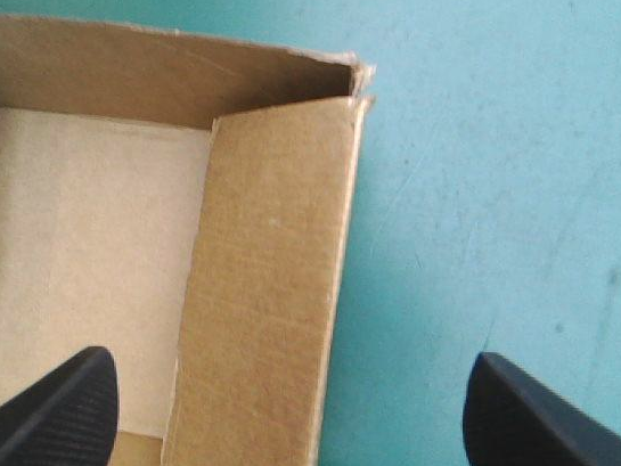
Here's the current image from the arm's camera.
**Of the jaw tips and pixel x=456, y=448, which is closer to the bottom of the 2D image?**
pixel x=456, y=448

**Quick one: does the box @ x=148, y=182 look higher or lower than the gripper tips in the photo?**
higher

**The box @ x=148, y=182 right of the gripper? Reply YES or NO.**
NO

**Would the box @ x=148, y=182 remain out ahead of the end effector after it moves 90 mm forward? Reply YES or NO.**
YES

